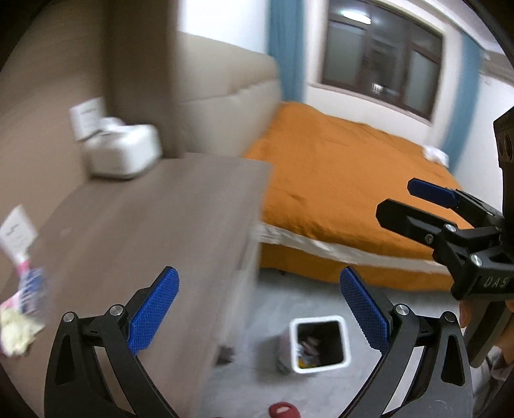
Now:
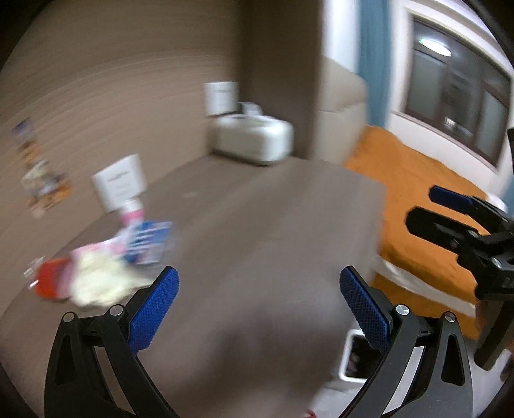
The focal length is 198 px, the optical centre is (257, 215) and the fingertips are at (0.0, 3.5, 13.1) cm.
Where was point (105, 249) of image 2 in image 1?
[12, 303]
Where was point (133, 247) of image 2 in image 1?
[22, 298]
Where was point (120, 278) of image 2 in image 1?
[23, 327]
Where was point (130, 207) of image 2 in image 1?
[22, 258]
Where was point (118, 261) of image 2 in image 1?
[18, 312]
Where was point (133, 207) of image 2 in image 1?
[24, 257]
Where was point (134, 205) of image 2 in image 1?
[25, 256]
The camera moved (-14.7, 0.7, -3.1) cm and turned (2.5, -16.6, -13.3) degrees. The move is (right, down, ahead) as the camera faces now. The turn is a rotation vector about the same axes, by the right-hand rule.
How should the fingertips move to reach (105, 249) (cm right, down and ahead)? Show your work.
In image 1: (12, 303)
Lens distortion: too large to triangulate
Estimated depth ≈ 23.5 cm
Right of the camera ≈ -23.5 cm
Down from the camera ≈ 5.2 cm
Offset = (right, down, depth) − fingertips = (-23.5, 5.2, 23.5) − (0.0, 3.5, 13.1) = (-23.5, 1.7, 10.4) cm
Would the fingertips close on that exact spot? no
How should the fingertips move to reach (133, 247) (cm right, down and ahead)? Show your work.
In image 1: (22, 298)
Lens distortion: too large to triangulate
Estimated depth ≈ 21.4 cm
Right of the camera ≈ -15.8 cm
Down from the camera ≈ 4.0 cm
Offset = (right, down, depth) − fingertips = (-15.8, 4.0, 21.4) − (0.0, 3.5, 13.1) = (-15.8, 0.5, 8.3) cm
Would the fingertips close on that exact spot? no
